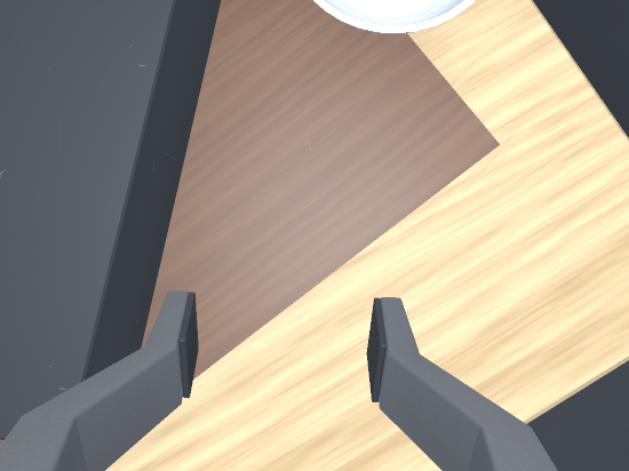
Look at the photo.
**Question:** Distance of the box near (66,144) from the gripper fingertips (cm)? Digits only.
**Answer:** 11.0

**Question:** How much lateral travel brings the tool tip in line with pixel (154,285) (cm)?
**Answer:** 5.7 left

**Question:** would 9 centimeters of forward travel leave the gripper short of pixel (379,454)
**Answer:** no

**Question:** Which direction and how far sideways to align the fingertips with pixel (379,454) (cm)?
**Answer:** 3.4 right

